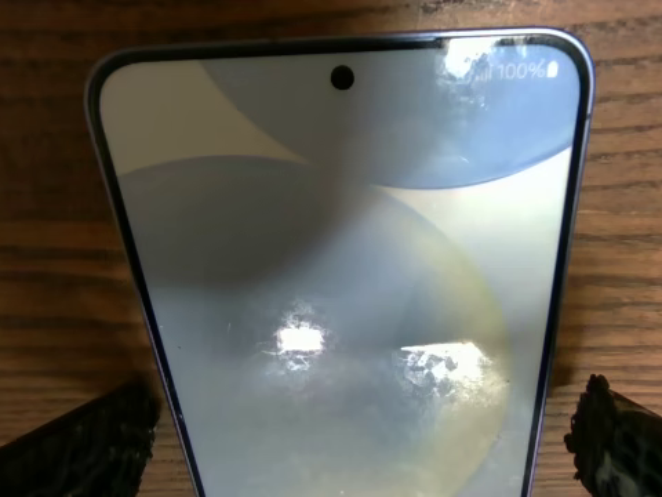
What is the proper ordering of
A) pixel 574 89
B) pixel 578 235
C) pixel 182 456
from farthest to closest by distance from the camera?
1. pixel 182 456
2. pixel 578 235
3. pixel 574 89

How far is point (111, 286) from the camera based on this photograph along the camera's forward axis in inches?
3.52

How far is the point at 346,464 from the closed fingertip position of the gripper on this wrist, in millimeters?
14

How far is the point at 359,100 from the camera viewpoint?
0.217 ft

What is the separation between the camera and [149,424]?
9.9cm

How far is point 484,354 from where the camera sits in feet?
0.28

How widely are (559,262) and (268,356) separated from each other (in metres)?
0.06

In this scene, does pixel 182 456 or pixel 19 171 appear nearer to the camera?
pixel 19 171

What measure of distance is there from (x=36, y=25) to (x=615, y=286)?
0.371ft

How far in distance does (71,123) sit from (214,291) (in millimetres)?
36

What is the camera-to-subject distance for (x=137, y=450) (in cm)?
9.4

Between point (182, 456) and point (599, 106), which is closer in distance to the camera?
point (599, 106)

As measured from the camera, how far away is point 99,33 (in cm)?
7.1

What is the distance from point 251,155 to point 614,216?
6.9 cm

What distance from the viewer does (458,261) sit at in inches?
2.99

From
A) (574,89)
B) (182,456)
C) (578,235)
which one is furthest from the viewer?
(182,456)

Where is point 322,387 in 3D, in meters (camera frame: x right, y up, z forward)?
(-0.002, -0.027, 0.089)

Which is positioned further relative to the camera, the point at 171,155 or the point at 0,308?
the point at 0,308

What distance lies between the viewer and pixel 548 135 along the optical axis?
6.6 centimetres

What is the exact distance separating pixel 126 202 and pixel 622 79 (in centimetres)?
8.5

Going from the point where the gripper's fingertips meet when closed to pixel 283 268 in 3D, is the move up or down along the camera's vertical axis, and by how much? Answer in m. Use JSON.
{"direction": "up", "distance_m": 0.031}

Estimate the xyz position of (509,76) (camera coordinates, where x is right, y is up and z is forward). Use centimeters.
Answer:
(2.6, 2.5, 6.3)

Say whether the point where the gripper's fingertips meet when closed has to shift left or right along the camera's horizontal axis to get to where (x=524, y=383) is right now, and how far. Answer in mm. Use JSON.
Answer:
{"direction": "right", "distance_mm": 32}

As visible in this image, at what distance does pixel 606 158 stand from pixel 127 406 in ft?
0.33

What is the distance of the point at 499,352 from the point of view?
0.276 feet

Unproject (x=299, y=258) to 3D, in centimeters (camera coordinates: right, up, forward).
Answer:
(-0.5, -0.2, 7.7)

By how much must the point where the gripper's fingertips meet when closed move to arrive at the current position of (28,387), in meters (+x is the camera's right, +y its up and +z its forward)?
(-0.071, 0.005, 0.005)
